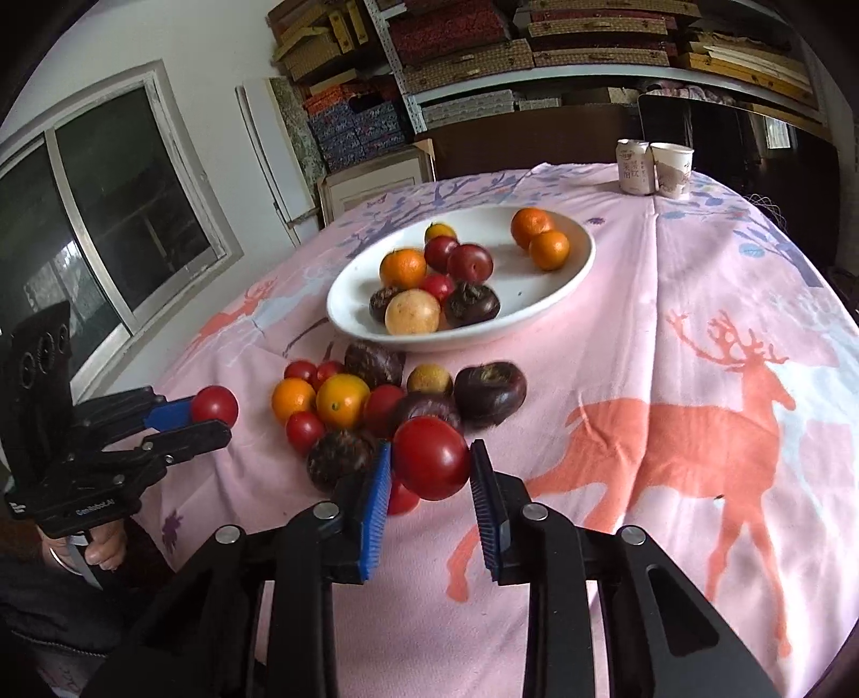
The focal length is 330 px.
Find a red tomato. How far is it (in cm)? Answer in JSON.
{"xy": [432, 457], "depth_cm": 11.4}
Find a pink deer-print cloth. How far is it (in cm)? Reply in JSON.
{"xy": [698, 403], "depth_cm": 14.4}
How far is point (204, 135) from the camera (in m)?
0.92
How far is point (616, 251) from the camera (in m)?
0.29
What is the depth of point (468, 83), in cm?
95.0
